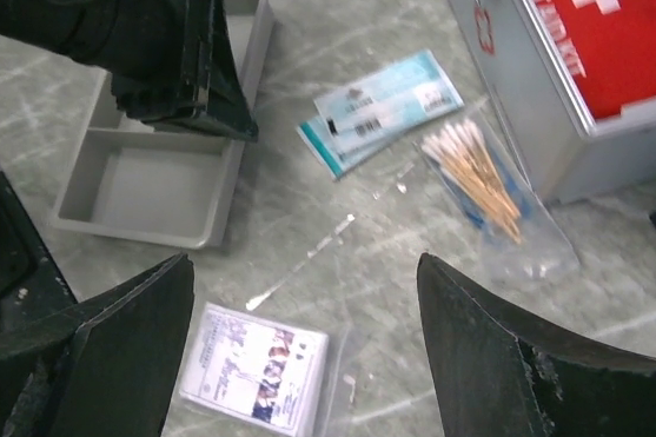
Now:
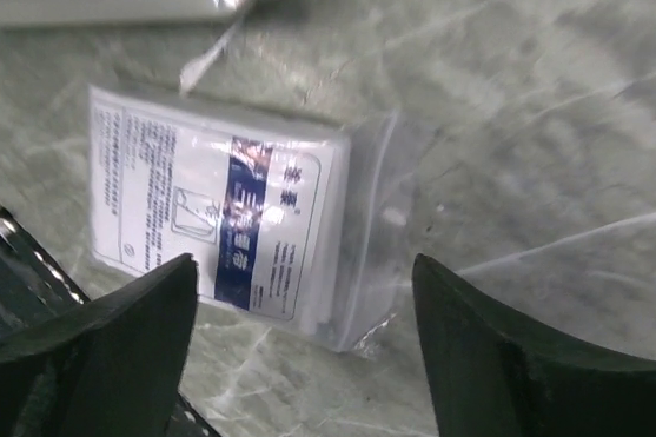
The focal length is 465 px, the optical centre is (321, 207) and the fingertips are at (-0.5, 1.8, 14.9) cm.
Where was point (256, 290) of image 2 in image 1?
[276, 408]
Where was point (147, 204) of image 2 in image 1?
[225, 361]
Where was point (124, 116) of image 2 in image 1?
[223, 316]
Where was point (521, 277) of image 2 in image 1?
[412, 414]
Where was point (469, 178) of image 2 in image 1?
[383, 359]
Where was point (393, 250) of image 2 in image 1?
[347, 399]
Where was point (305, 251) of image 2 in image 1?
[304, 387]
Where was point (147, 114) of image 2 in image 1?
[235, 316]
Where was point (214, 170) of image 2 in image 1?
[264, 343]
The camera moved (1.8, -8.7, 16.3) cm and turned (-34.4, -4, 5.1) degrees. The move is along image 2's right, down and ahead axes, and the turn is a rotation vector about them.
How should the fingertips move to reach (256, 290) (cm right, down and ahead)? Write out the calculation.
In image 1: (276, 408)
Lens distortion: small
Without the rotation = (276, 408) rotated by (34.4, 4, -5.1) degrees = (316, 118)
Shift in y = 118 - 290 = -172 px
Pixels from centre = 118 - 207 = -89 px
Depth = (focal length × move down - pixels from centre × move ahead) / shift = (465 × (-8.7) - (-89) × 16.3) / (-172) = (-4045.5 - (-1450.7)) / (-172) = -2594.8 / (-172) = 15.1 cm
Right of the camera = (x - centre x) × depth / focal length = (256 - 321) × 15.1 / 465 = -2.1 cm
Down from the camera = (y - centre y) × depth / focal length = (290 - 207) × 15.1 / 465 = 2.7 cm
Offset = (right, down, depth) - fingertips = (-2.1, 2.7, 15.1) - (-0.5, 1.8, 14.9) = (-1.6, 0.9, 0.2) cm
Is that point where the fingertips would close? yes
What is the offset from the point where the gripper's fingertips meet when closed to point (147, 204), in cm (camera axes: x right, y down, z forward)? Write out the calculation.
In image 1: (225, 361)
Lens distortion: small
Without the rotation = (225, 361) rotated by (34.4, 4, -5.1) degrees = (262, 80)
Shift in y = 80 - 204 = -124 px
Pixels from centre = 80 - 207 = -127 px
Depth = (focal length × move down - pixels from centre × move ahead) / shift = (465 × (-8.7) - (-127) × 16.3) / (-124) = (-4045.5 - (-2070.1)) / (-124) = -1975.4 / (-124) = 15.9 cm
Right of the camera = (x - centre x) × depth / focal length = (147 - 321) × 15.9 / 465 = -5.9 cm
Down from the camera = (y - centre y) × depth / focal length = (204 - 207) × 15.9 / 465 = -0.1 cm
Offset = (right, down, depth) - fingertips = (-5.9, -0.1, 15.9) - (-0.5, 1.8, 14.9) = (-5.4, -1.9, 1.0) cm
Is that point where the fingertips would close? no
